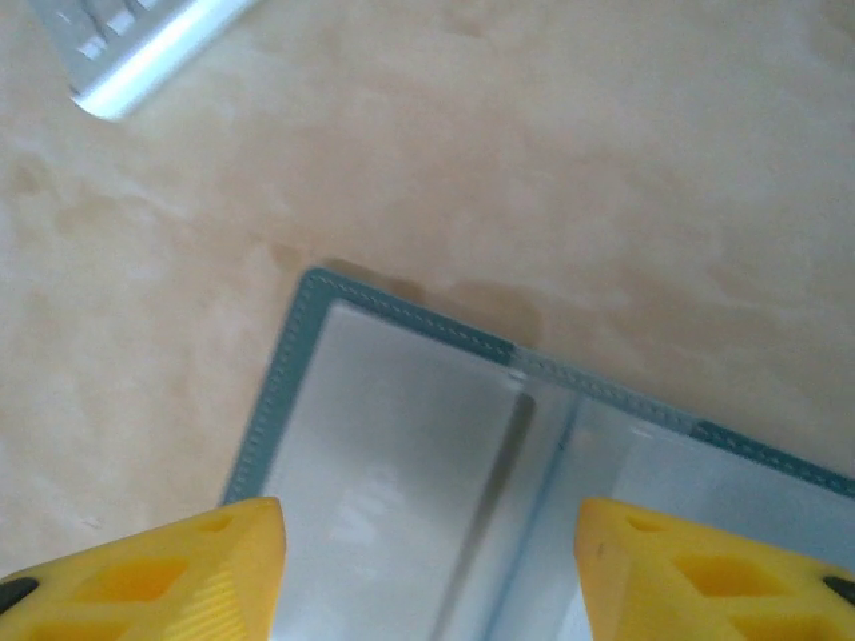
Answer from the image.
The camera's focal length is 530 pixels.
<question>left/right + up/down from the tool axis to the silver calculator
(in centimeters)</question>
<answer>8.2 left, 7.9 up</answer>
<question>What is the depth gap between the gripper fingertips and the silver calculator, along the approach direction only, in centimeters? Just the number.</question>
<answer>8.9</answer>
